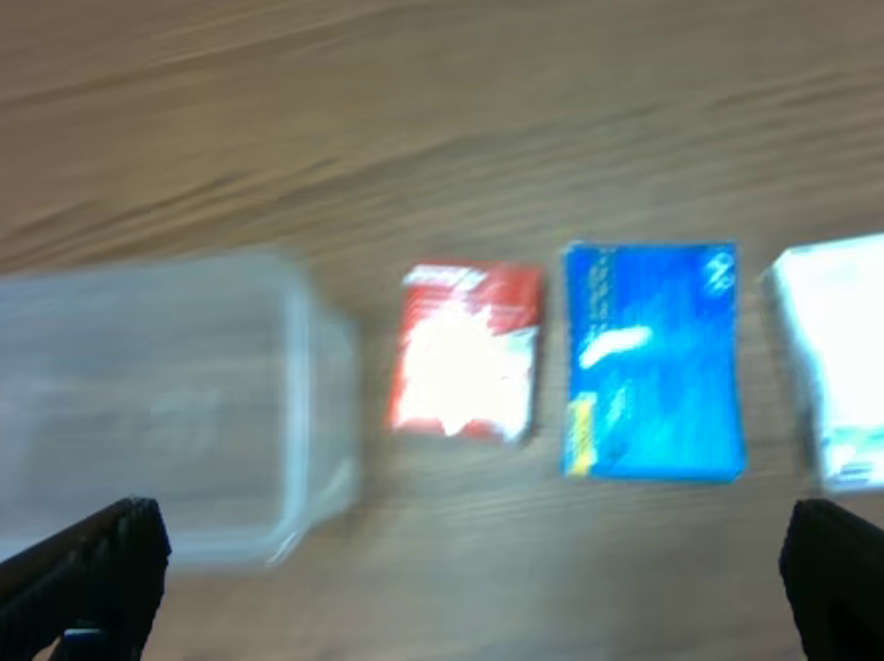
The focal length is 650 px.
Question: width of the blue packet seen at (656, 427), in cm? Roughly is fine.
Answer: 8 centimetres

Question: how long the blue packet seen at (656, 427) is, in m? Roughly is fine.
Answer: 0.11 metres

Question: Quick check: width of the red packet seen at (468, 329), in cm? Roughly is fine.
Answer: 7 centimetres

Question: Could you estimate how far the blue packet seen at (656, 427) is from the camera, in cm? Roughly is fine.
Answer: 31 centimetres

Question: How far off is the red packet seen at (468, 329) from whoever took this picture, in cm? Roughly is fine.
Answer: 33 centimetres

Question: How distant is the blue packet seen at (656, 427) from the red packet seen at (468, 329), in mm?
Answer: 103 millimetres

